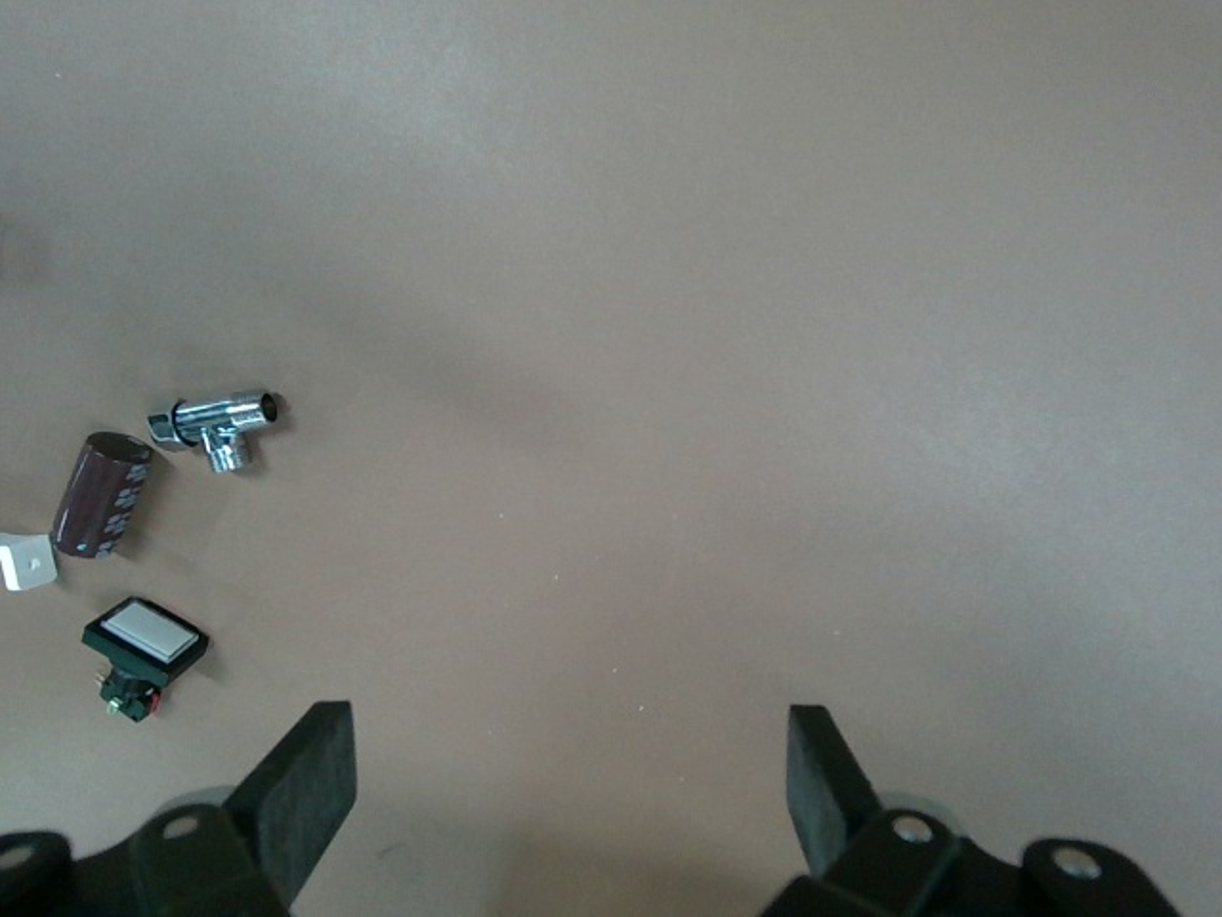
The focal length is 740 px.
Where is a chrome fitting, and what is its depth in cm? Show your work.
Location: (220, 419)
Edge pixels: (156, 442), (262, 428)
Span in pixels = sqrt((262 - 156)^2 + (442 - 428)^2) = 107 px
Real span: about 5.1 cm
Distance from the camera = focal length * real span / span in pixels = 740 * 5.1 / 107 = 35.3 cm
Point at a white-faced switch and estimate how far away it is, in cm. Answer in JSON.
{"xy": [144, 646], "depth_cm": 38.1}
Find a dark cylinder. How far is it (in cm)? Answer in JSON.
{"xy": [105, 493], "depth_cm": 36.9}
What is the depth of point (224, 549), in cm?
39.6
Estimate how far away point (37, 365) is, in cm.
38.3
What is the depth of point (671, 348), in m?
0.354
